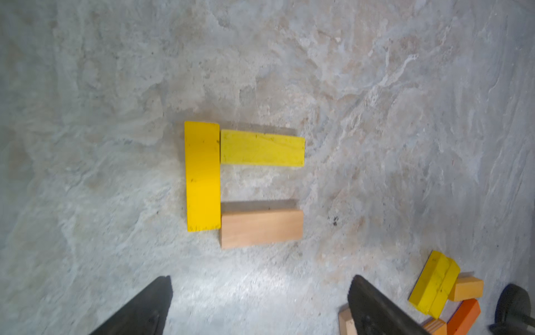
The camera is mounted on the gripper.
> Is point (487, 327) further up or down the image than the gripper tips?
In the image, point (487, 327) appears further down.
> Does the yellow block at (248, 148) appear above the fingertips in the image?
Yes.
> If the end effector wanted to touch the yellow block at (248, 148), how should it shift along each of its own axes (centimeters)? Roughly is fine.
Estimate: 1 cm to the left, 3 cm up and 10 cm forward.
